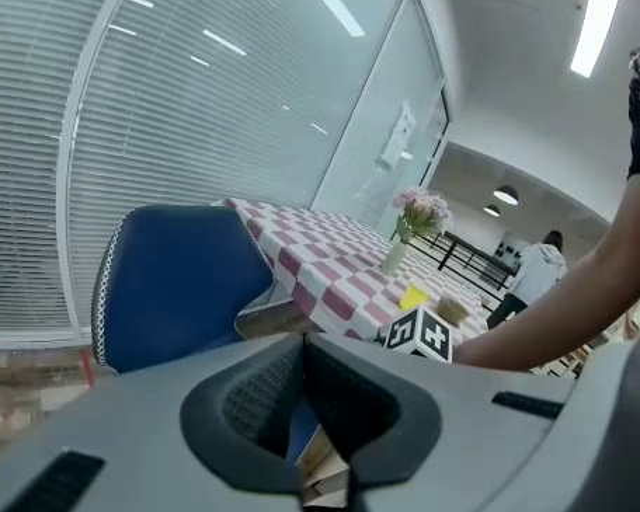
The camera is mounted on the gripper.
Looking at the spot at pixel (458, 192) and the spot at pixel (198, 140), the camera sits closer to the spot at pixel (198, 140).
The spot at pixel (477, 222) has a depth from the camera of 471.6 centimetres.
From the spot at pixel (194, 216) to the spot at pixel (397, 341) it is 43.4 centimetres.
